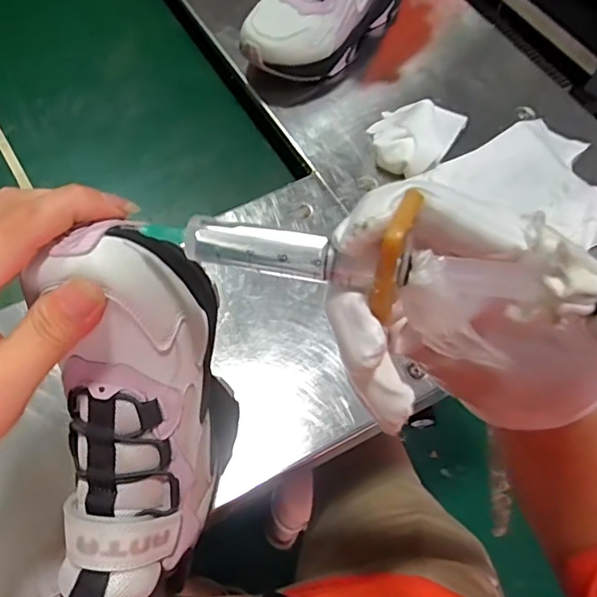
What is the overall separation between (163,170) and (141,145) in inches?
1.55

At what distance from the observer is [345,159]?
557 mm

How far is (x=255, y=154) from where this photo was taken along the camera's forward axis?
59.3 cm

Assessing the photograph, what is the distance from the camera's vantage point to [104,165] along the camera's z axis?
561mm

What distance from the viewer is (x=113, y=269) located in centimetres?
20.7

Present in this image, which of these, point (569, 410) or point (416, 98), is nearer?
point (569, 410)

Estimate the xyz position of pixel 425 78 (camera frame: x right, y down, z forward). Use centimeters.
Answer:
(13.2, -23.5, 62.2)

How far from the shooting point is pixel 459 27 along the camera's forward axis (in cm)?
65.3

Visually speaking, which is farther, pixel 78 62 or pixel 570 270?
pixel 78 62

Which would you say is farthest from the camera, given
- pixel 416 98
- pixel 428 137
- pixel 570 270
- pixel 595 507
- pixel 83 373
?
pixel 416 98

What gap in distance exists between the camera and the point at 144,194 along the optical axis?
555 millimetres

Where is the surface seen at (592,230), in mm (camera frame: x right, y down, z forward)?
(251, -58, 516)

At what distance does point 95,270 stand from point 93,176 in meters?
0.397

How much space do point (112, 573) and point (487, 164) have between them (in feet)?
1.527

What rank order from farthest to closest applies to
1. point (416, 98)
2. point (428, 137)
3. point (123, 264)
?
point (416, 98)
point (428, 137)
point (123, 264)

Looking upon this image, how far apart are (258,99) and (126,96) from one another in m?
0.152

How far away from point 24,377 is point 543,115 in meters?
0.579

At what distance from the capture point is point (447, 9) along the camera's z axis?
2.173 ft

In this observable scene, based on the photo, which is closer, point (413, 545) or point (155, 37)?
point (413, 545)

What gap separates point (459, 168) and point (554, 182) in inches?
3.32

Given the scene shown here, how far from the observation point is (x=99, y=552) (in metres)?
0.233

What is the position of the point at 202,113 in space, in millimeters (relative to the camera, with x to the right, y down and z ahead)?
(-109, -204, 602)

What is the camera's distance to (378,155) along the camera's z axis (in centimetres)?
54.6
